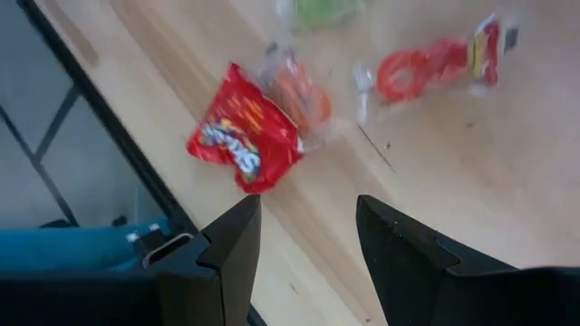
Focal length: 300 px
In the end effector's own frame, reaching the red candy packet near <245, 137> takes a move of 3.8 centimetres left, 0.5 centimetres up and 8.3 centimetres forward.
